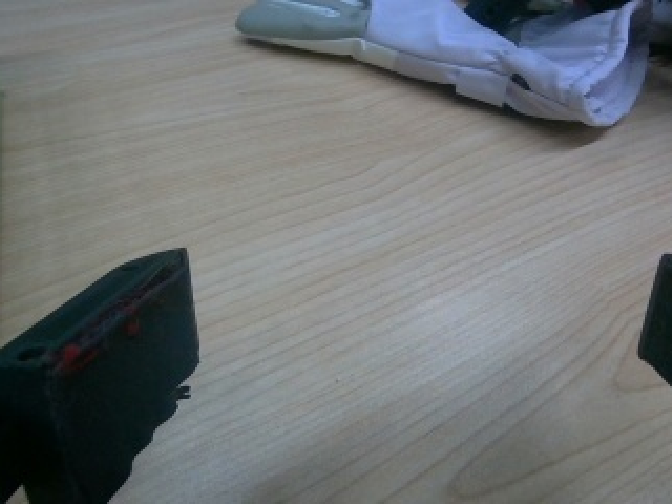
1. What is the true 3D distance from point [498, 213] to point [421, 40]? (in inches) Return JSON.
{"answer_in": 4.4}
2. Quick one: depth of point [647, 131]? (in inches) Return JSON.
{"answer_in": 8.6}
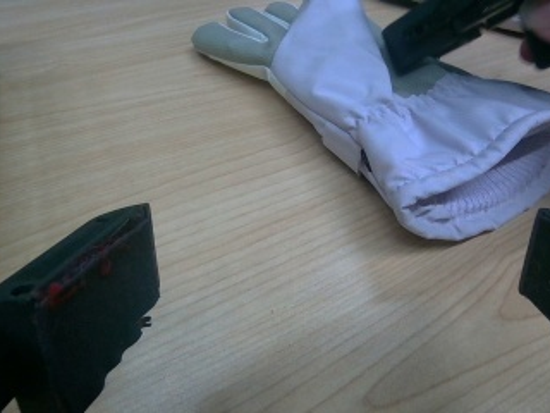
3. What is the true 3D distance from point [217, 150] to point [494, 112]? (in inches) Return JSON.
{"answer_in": 5.2}
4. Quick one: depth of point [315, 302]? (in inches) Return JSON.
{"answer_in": 5.3}
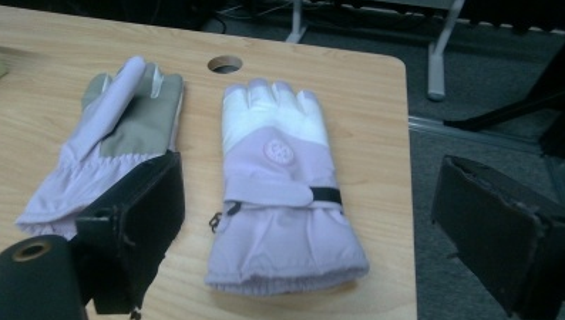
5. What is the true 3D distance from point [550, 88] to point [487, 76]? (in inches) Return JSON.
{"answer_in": 18.7}
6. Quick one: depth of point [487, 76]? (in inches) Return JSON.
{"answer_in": 59.8}
